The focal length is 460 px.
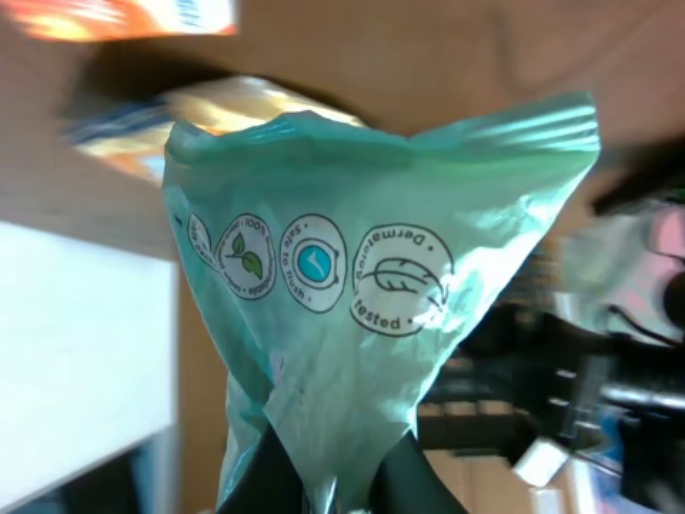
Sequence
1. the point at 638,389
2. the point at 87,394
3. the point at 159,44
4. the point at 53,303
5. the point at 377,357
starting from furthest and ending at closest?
1. the point at 87,394
2. the point at 53,303
3. the point at 638,389
4. the point at 159,44
5. the point at 377,357

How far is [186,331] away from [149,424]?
0.21m

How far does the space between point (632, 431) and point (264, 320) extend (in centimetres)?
40.9

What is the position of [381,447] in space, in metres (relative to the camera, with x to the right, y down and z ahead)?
(0.006, 0.027, 0.066)

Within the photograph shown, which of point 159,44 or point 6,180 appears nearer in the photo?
point 159,44

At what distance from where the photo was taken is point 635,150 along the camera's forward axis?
0.40 m

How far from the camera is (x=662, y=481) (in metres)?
0.36

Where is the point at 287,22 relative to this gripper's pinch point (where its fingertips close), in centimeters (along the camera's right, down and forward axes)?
(-2.1, -14.0, 11.2)

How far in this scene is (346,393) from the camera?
68mm

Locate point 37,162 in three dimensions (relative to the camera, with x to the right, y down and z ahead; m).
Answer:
(-0.240, -0.075, 0.353)

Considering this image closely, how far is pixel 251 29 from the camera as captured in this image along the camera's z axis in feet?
0.69

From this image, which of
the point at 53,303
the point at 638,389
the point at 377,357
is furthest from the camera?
the point at 53,303

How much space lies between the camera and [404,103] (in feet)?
0.95

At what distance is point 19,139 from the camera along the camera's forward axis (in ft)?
1.01

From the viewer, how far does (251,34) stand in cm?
21.3

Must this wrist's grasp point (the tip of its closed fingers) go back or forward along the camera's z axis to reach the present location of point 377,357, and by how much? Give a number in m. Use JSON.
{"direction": "back", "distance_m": 0.027}

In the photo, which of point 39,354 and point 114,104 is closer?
point 114,104

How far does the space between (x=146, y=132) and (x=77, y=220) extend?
15.93 inches

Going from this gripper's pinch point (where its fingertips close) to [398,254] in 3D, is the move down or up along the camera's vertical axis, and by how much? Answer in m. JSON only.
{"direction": "up", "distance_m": 0.035}

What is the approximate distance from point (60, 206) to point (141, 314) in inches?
16.90

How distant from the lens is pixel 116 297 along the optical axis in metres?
0.79

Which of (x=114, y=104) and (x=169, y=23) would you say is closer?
(x=169, y=23)

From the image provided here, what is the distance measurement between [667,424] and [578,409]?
4.09 inches

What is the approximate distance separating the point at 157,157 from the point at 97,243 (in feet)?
1.76

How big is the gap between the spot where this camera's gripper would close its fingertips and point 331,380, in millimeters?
31

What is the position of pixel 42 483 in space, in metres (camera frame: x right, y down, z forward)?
(-0.408, 0.307, 0.609)

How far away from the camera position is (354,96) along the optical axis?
0.28 meters
